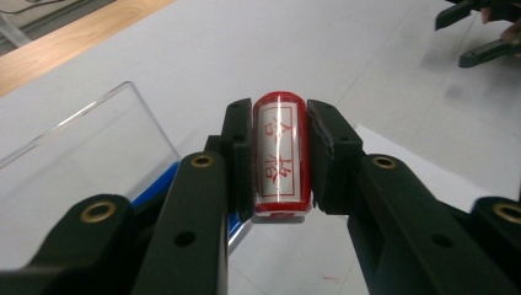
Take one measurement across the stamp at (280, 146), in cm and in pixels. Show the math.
Real span: about 4.9 cm
Edge pixels: (278, 91), (283, 214)
Apparent span = sqrt((283 - 278)^2 + (214 - 91)^2) = 123 px
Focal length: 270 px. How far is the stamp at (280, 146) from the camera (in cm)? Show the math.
Distance from the camera = focal length * real span / apparent span = 270 * 4.9 / 123 = 10.8 cm
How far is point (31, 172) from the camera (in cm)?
24.6
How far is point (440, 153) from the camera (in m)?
0.288
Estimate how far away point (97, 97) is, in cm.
29.8
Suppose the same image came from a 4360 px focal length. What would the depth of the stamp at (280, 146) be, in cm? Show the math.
Distance from the camera = focal length * real span / apparent span = 4360 * 4.9 / 123 = 173.7 cm
